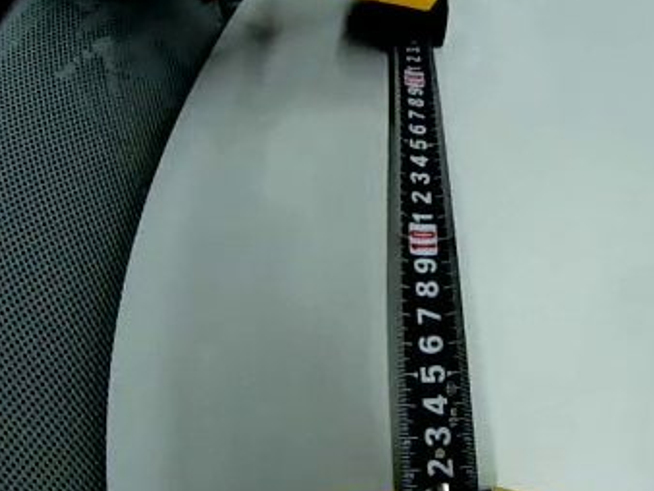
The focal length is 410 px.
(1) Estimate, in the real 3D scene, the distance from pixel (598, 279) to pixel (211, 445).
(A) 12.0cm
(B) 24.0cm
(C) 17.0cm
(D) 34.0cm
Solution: C
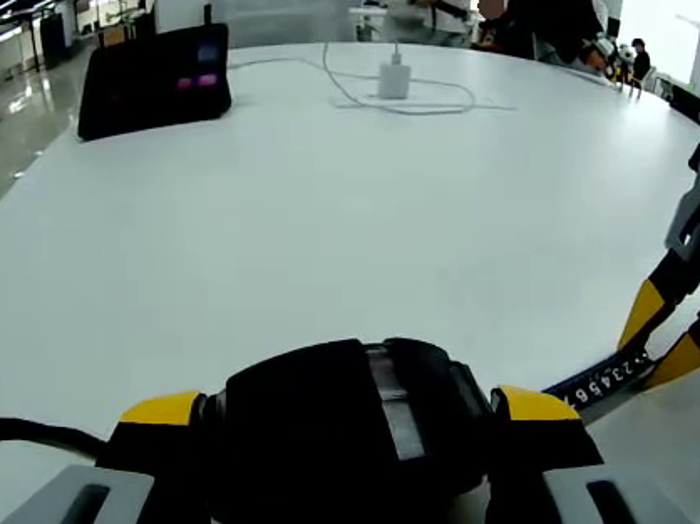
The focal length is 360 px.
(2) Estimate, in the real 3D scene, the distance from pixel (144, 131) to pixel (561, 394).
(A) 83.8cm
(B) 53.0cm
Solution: B
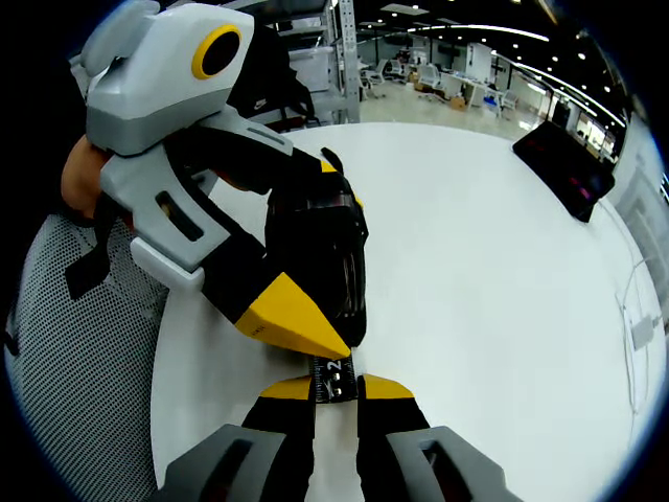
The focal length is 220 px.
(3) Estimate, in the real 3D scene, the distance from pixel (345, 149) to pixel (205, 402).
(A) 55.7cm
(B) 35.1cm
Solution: B
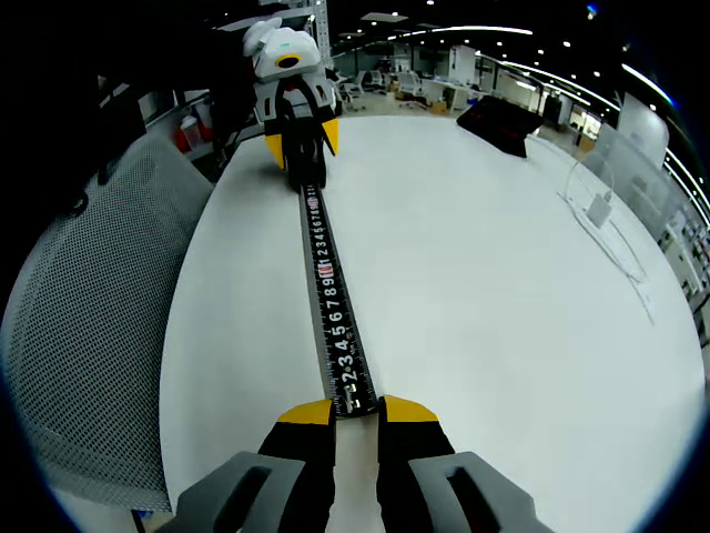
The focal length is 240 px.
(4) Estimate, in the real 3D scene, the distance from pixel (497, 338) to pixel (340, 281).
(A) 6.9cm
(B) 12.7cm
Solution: B
